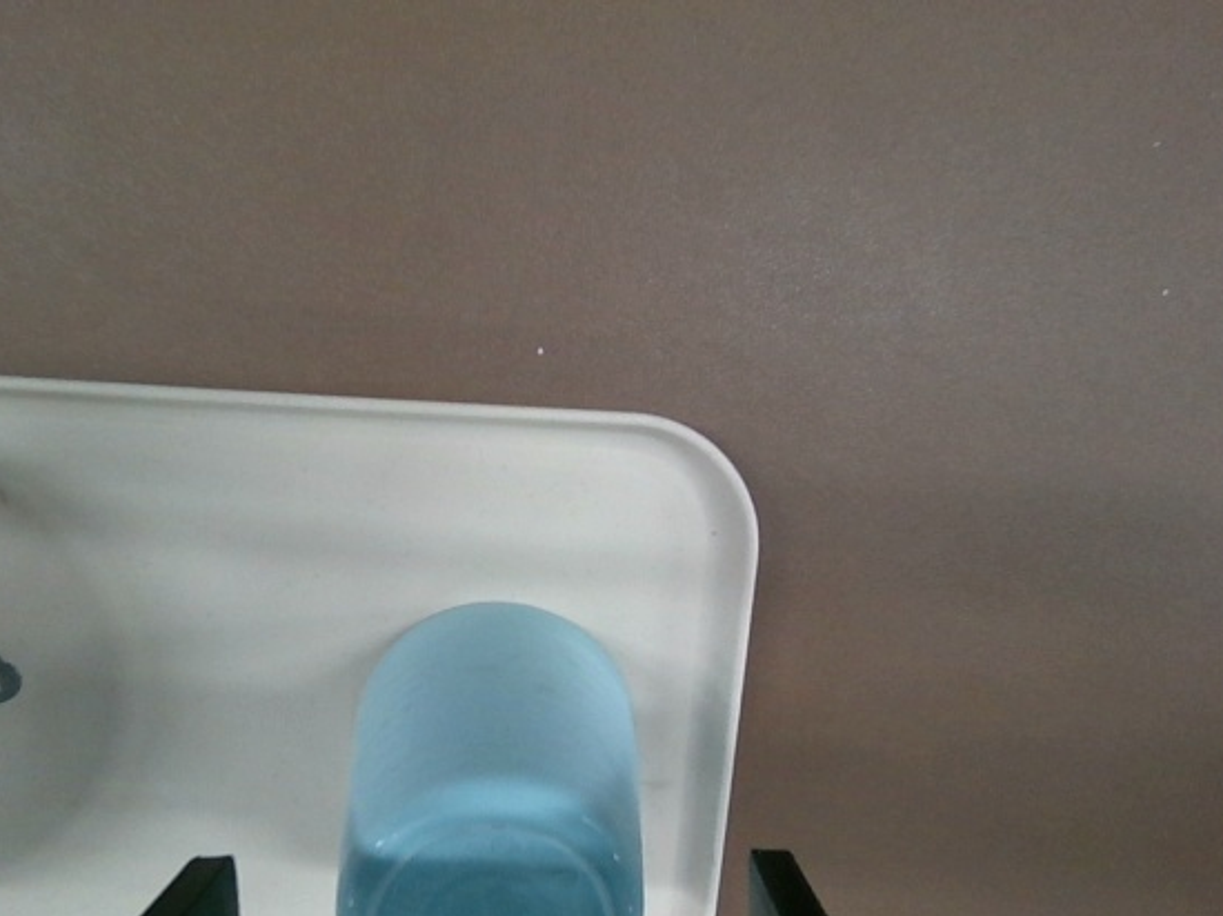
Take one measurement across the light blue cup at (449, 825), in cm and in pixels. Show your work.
Physical size ≈ 5.4 cm
Edges: (347, 825), (639, 825)
Size in pixels = 639 − 347 = 292 px
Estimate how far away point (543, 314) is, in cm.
21.3
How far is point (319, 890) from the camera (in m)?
0.240
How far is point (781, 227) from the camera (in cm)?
21.3
